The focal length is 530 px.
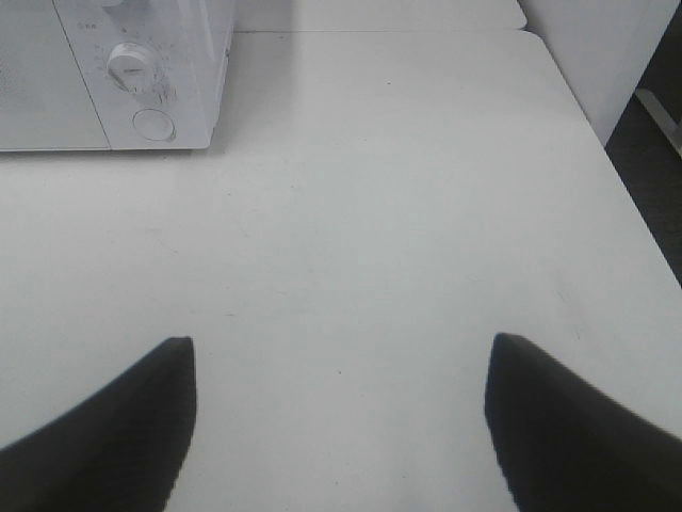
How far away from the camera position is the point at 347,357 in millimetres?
390

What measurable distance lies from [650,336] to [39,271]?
19.04 inches

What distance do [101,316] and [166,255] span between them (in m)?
0.070

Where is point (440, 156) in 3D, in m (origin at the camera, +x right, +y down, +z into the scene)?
(0.101, -0.080, 0.537)

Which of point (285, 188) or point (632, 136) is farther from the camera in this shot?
point (632, 136)

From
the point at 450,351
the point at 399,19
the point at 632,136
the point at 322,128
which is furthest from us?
the point at 632,136

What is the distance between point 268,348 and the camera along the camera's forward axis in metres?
0.395

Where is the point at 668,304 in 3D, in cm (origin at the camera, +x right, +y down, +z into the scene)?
(26.1, 5.5, 42.8)

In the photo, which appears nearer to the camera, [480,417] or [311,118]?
[480,417]

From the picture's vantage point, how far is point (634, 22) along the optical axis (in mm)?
497

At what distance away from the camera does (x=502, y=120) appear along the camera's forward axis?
22.77 inches

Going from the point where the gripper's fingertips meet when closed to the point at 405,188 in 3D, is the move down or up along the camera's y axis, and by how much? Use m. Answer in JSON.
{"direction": "up", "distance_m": 0.076}

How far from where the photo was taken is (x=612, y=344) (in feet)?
1.325

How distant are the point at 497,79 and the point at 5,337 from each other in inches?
21.75

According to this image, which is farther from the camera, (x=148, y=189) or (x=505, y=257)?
(x=148, y=189)

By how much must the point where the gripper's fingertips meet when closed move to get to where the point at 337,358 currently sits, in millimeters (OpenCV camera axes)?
(-2, 59, 269)

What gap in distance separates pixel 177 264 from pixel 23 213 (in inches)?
6.12

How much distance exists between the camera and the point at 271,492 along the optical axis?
1.086 ft

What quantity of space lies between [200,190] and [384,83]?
255mm

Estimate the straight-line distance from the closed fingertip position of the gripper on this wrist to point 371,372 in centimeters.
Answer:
27.1

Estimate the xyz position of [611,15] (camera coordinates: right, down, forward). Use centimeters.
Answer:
(27.0, -21.9, 53.5)

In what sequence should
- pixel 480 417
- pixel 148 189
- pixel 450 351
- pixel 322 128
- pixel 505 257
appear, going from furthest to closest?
pixel 322 128, pixel 148 189, pixel 505 257, pixel 450 351, pixel 480 417

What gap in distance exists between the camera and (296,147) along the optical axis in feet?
1.776

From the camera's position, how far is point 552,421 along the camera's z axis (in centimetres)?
9.1

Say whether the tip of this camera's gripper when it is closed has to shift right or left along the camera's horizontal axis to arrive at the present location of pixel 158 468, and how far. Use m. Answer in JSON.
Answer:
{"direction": "left", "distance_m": 0.033}

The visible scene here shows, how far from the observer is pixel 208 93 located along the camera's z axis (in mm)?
502

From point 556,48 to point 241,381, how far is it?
0.544 metres
